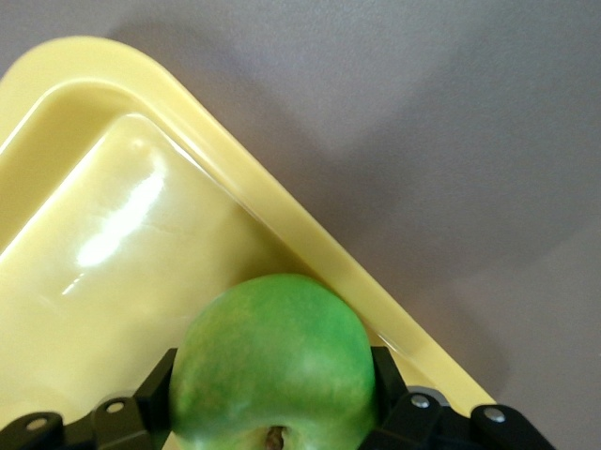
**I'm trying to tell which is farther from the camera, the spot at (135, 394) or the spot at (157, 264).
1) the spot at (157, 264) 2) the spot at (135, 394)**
1

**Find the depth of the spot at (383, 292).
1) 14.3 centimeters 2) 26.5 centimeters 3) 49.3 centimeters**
1

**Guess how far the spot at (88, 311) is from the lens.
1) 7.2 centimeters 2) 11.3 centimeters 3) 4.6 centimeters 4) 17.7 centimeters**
4

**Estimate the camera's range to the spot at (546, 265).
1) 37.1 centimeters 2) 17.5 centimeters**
2

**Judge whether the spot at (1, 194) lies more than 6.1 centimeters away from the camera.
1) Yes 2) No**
1

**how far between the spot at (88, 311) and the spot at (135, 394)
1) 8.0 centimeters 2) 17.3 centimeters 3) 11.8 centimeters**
1

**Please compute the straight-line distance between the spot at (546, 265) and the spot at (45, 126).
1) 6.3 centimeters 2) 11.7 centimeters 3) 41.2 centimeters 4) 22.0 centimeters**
4

